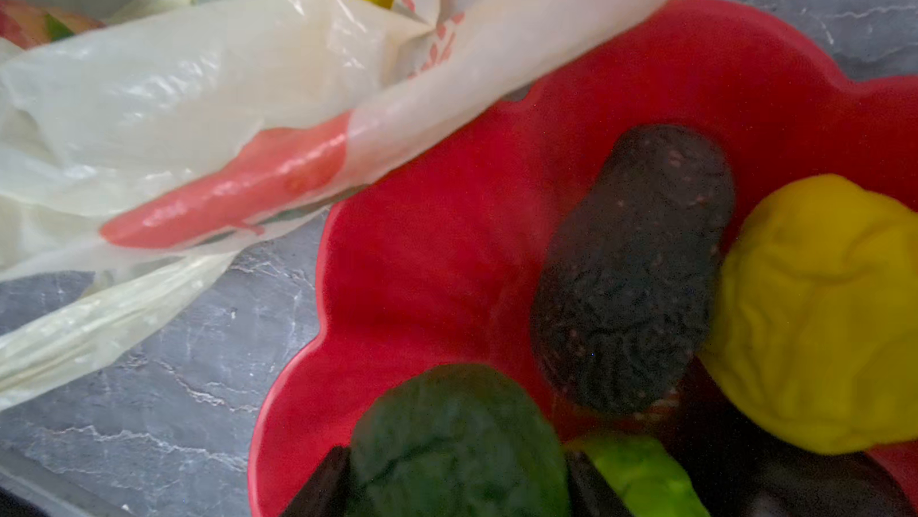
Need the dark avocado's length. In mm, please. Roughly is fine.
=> About 80mm.
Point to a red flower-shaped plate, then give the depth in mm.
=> x=440, y=235, 140mm
